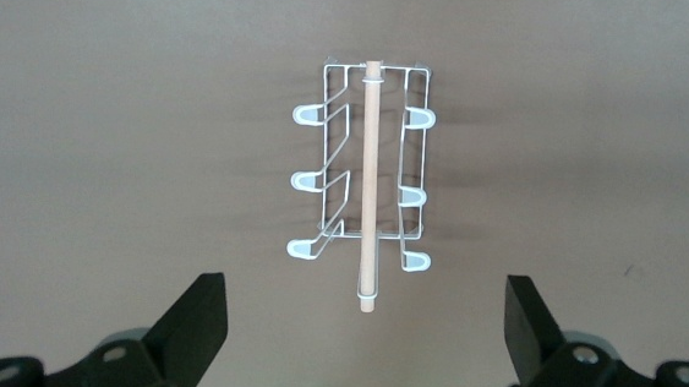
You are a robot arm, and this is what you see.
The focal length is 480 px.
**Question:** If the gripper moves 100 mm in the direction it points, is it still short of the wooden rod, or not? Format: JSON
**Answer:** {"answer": true}

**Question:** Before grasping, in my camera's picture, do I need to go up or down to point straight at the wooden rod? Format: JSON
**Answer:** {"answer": "up"}

